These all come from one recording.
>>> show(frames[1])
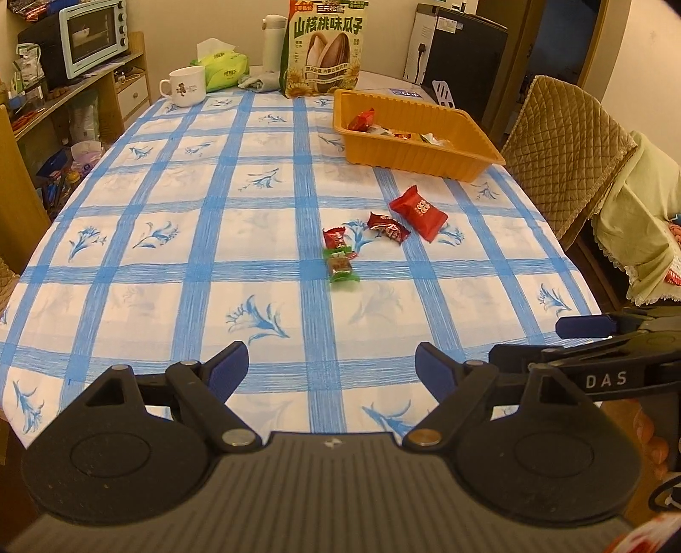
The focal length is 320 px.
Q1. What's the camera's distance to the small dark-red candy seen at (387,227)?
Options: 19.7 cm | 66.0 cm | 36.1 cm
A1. 36.1 cm

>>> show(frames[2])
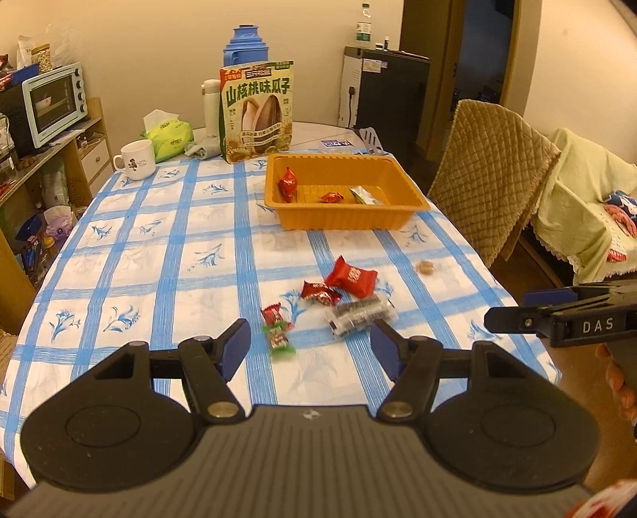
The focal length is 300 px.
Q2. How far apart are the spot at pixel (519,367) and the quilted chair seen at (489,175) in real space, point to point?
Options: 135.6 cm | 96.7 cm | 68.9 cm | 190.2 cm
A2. 96.7 cm

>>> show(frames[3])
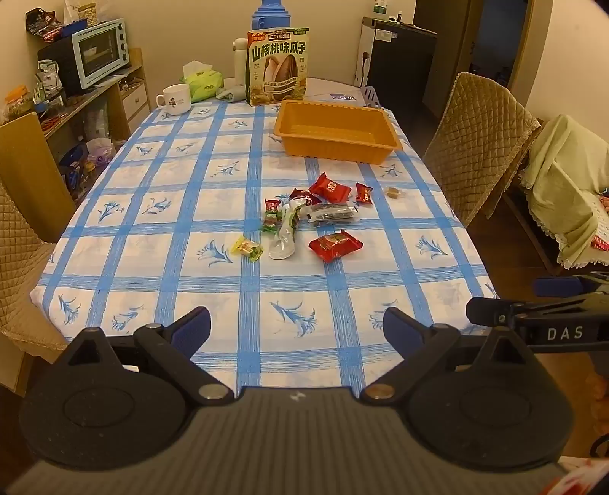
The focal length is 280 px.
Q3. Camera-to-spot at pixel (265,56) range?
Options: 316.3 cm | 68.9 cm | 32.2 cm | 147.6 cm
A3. 68.9 cm

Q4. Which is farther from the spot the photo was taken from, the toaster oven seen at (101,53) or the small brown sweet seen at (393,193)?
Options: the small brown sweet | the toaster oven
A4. the toaster oven

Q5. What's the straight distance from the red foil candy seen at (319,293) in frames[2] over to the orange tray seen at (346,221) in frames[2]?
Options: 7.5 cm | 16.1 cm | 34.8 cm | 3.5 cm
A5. 16.1 cm

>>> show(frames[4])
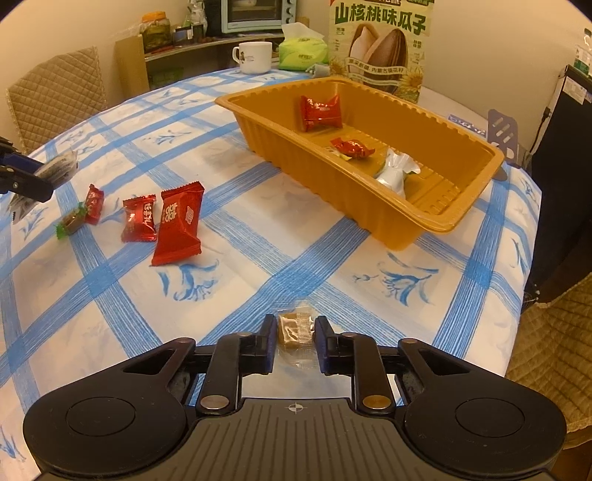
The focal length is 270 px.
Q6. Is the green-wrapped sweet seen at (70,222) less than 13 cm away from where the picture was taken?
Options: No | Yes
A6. No

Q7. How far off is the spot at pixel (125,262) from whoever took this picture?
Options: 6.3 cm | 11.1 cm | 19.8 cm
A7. 19.8 cm

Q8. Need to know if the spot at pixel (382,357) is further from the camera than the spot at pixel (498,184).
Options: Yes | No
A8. No

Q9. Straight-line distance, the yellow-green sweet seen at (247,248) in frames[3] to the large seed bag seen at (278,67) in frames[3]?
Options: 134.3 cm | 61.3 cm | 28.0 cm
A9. 61.3 cm

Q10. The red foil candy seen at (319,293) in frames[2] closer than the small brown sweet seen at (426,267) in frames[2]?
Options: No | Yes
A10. Yes

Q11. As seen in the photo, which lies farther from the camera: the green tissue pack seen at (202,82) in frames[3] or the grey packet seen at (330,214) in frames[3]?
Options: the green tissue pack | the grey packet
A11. the green tissue pack

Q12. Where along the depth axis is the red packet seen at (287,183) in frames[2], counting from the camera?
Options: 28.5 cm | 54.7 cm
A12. 54.7 cm

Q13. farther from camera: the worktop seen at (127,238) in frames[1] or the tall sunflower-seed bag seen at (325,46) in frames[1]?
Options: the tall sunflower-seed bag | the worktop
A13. the tall sunflower-seed bag

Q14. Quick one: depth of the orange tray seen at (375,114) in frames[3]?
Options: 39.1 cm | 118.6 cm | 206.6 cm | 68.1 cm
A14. 68.1 cm

